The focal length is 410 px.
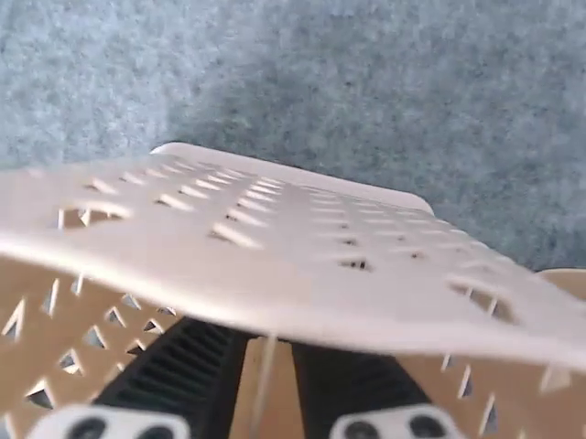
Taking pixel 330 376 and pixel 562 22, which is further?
pixel 562 22

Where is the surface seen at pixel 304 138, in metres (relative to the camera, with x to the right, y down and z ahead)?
(0.001, -0.039, 0.198)

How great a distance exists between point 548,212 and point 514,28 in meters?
0.088

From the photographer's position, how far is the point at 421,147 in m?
0.198

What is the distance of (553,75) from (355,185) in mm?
104

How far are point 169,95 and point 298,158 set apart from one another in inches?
2.65

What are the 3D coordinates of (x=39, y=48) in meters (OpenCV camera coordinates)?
(-0.122, -0.079, 0.191)

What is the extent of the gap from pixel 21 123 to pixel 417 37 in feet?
0.625

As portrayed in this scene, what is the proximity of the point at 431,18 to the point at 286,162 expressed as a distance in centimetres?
9.3

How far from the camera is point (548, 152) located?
0.198 metres

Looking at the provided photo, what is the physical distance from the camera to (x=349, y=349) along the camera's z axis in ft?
0.321

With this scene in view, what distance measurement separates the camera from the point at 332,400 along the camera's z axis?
3.29 inches

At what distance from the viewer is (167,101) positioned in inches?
7.68

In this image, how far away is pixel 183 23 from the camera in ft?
0.620

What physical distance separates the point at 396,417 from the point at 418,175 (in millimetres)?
144

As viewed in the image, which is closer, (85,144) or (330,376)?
(330,376)

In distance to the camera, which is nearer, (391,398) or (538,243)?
(391,398)

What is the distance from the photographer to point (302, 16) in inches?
7.42

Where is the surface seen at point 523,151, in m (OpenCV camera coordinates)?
(0.106, -0.033, 0.198)

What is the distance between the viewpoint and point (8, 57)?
192mm

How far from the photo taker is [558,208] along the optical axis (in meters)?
0.203
